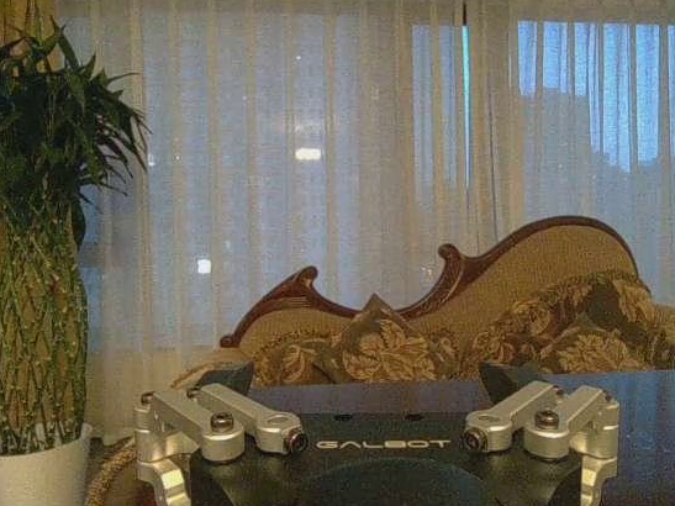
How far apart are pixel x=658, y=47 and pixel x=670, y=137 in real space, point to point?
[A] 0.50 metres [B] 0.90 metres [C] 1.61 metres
[A]
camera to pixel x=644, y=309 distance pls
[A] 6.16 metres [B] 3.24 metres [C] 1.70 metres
[C]
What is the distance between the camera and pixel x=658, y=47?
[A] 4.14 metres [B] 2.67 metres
[B]
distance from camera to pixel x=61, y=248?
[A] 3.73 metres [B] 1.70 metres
[B]
